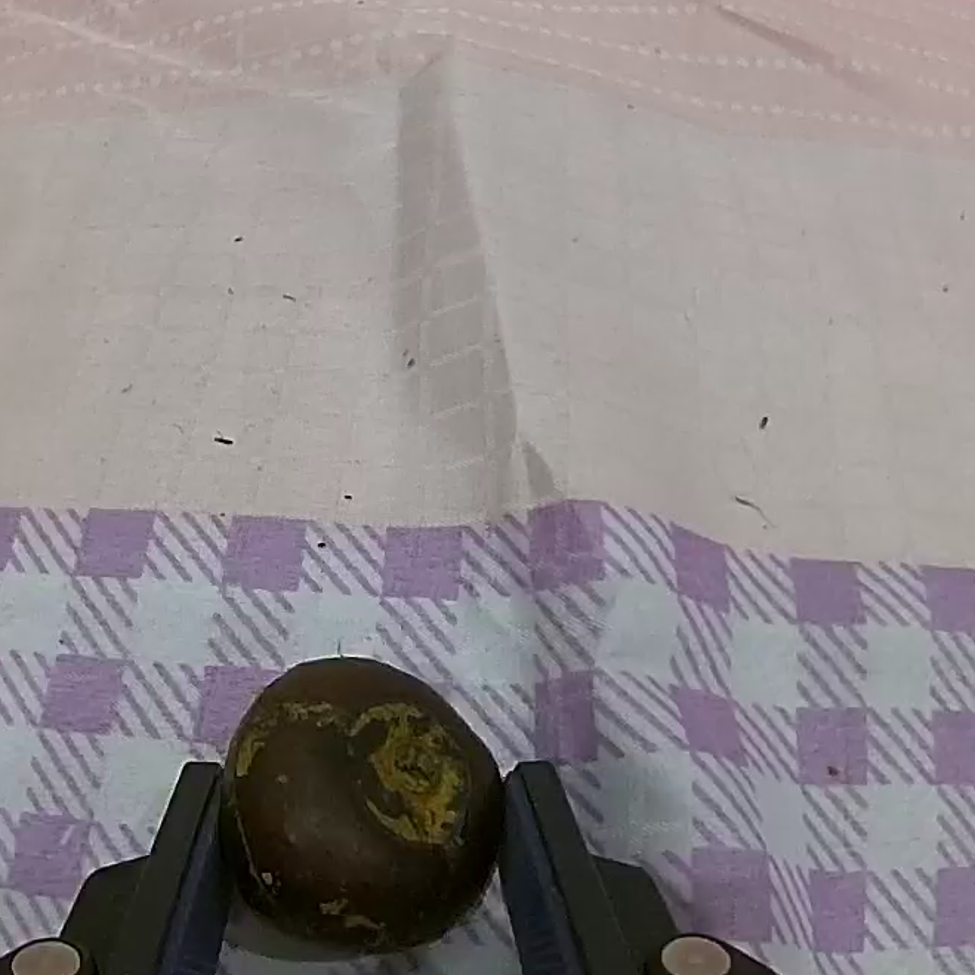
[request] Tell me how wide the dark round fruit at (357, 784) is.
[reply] approximately 0.034 meters
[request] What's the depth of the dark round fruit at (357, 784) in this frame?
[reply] approximately 0.103 meters
